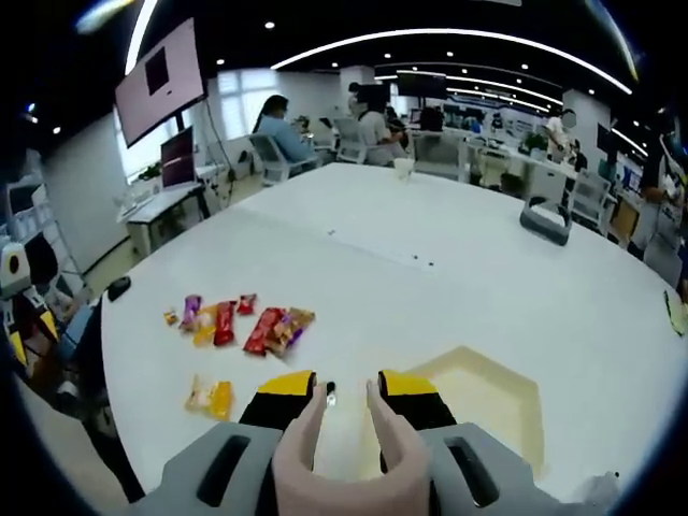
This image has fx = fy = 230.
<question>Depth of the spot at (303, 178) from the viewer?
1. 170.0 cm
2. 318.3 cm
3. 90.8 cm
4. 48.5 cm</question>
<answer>3. 90.8 cm</answer>
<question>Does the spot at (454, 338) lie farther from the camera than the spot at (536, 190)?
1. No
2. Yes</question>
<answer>1. No</answer>
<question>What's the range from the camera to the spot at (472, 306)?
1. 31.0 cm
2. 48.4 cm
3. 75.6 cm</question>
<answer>1. 31.0 cm</answer>
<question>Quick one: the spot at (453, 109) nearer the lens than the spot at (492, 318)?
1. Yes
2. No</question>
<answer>2. No</answer>
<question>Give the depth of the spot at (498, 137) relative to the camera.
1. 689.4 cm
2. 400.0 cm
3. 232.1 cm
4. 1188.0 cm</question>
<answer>2. 400.0 cm</answer>
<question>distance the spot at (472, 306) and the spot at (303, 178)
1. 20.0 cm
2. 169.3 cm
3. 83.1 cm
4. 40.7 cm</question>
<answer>3. 83.1 cm</answer>
